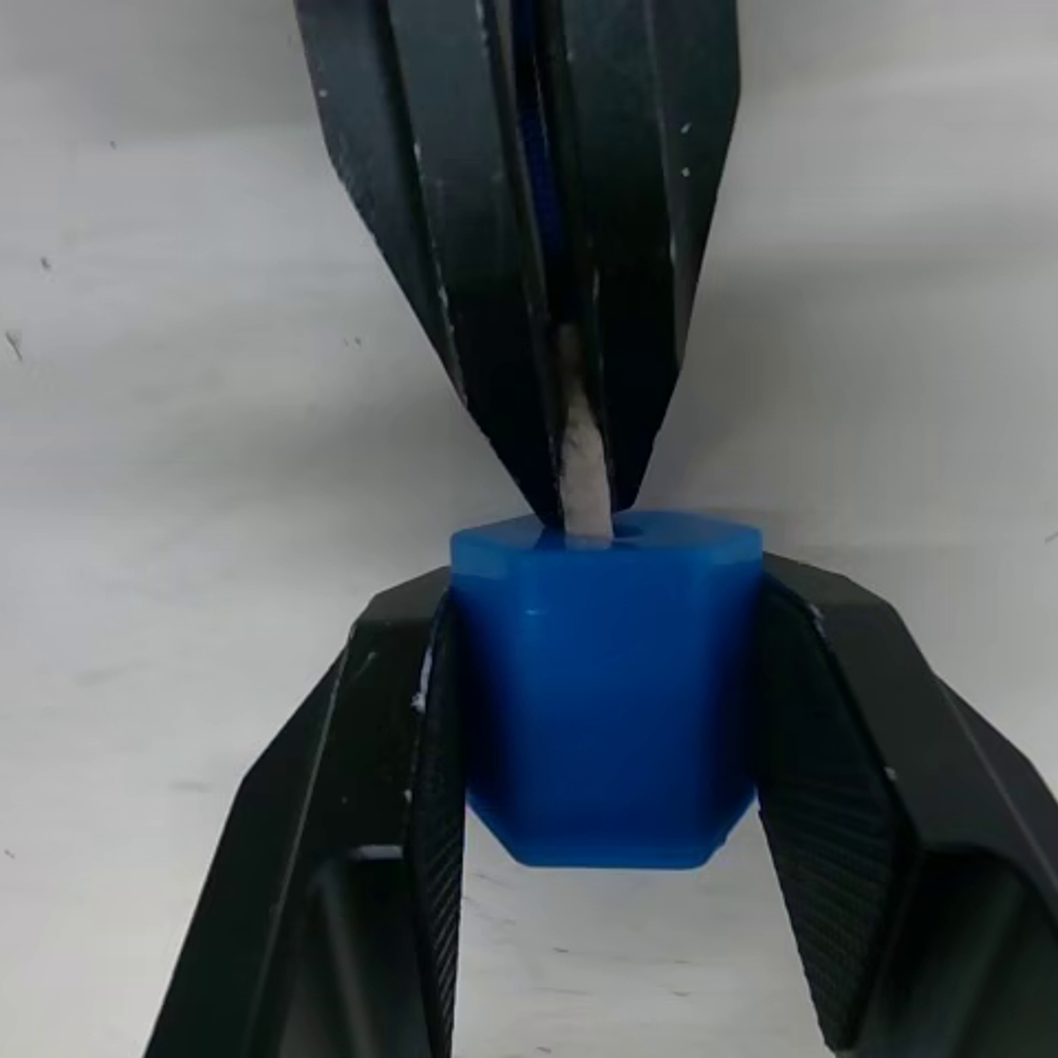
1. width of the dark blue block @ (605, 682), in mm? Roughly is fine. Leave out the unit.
26
